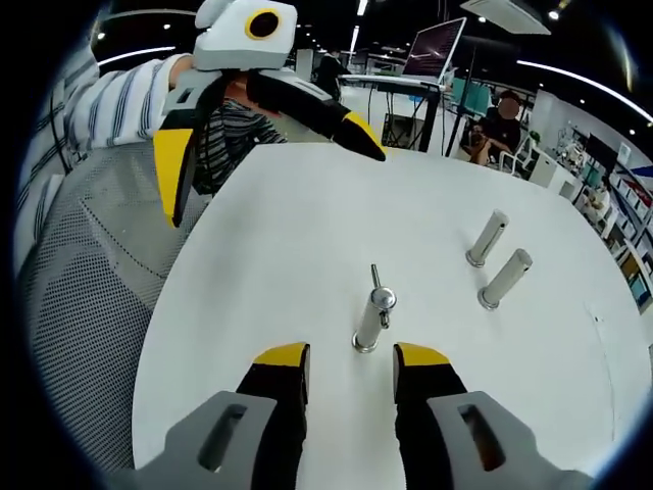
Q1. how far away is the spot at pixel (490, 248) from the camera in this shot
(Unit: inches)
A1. 7.3 in

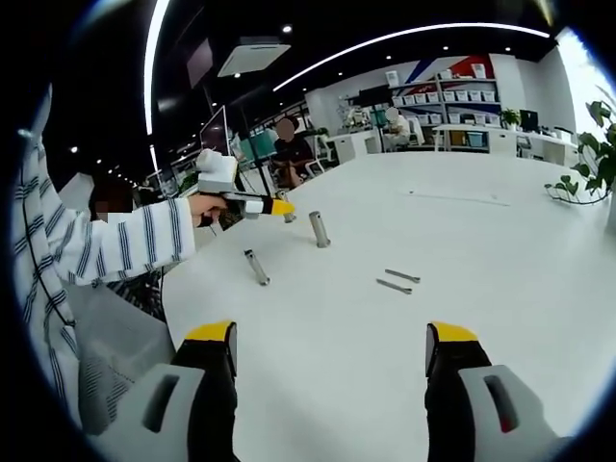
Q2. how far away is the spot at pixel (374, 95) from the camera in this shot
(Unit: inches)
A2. 121.4 in

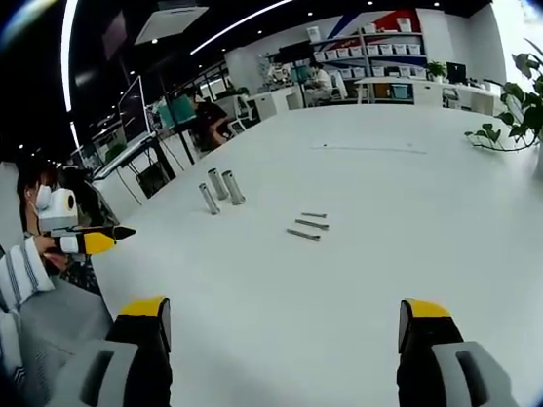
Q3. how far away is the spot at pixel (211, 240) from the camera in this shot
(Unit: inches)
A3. 12.5 in

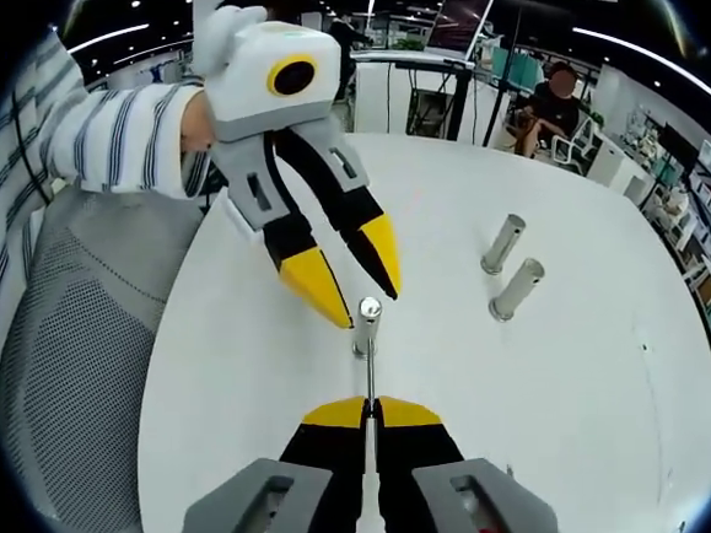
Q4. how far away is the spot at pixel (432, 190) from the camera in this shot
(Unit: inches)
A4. 13.1 in

